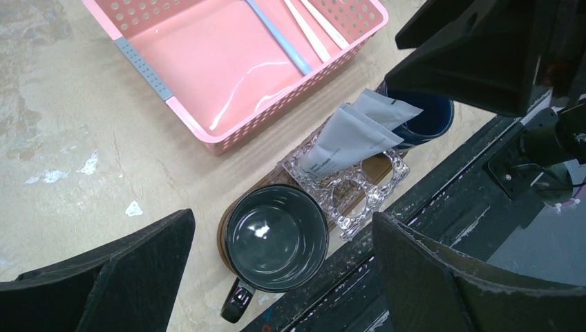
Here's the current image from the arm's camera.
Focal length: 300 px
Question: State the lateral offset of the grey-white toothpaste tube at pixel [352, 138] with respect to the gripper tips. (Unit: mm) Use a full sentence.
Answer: The lateral offset of the grey-white toothpaste tube at pixel [352, 138] from the gripper fingertips is 48 millimetres to the right.

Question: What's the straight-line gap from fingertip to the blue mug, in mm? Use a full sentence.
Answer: The blue mug is located 275 millimetres from the end effector's fingertips.

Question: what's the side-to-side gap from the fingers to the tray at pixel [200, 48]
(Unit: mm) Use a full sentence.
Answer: The arm's lateral step to align the jaws with the tray at pixel [200, 48] is 122 millimetres to the left.

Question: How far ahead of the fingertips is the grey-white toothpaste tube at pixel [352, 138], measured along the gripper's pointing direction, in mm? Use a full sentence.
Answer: The approach depth from the fingertips to the grey-white toothpaste tube at pixel [352, 138] is about 81 millimetres.

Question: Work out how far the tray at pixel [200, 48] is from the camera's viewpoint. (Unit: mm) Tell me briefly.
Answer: The depth of the tray at pixel [200, 48] is 399 millimetres.

